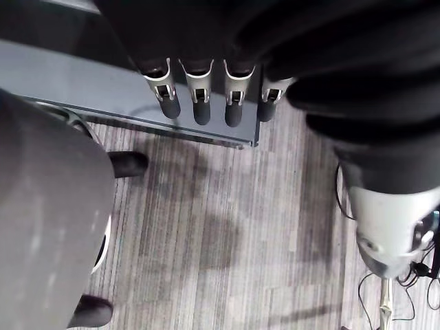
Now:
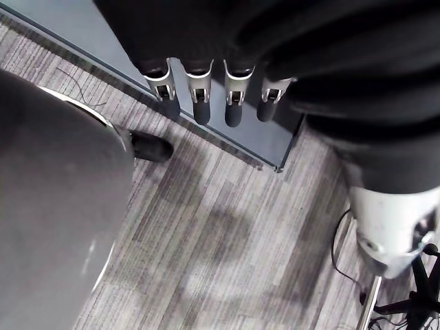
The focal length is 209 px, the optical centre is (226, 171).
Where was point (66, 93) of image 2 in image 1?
hidden
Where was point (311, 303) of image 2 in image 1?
[333, 257]
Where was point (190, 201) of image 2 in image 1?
[182, 201]
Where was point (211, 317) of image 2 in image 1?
[240, 301]
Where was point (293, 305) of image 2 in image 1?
[316, 264]
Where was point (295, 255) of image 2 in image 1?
[302, 218]
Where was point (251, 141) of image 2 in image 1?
[217, 125]
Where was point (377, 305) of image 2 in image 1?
hidden
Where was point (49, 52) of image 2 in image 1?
out of view
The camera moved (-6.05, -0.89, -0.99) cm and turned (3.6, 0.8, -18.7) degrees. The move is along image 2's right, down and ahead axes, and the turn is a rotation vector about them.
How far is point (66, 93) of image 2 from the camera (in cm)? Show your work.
In image 1: hidden, so can't triangulate
Depth by eye ≈ 48.7 cm
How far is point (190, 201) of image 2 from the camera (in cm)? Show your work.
In image 1: (182, 201)
Lens distortion: small
With the camera's turn undone = (182, 201) rotated by (-3.6, -0.8, 18.7) degrees = (169, 198)
Shift in x = 169 − 190 = -21 px
Pixels from centre = 169 − 226 = -57 px
Depth = (focal length × move right − pixels from centre × move ahead) ÷ shift = (209 × (-6.05) − (-57) × (-0.99)) ÷ (-21) = (-1264.45 − 56.43) ÷ (-21) = -1320.88 ÷ (-21) = 62.9 cm
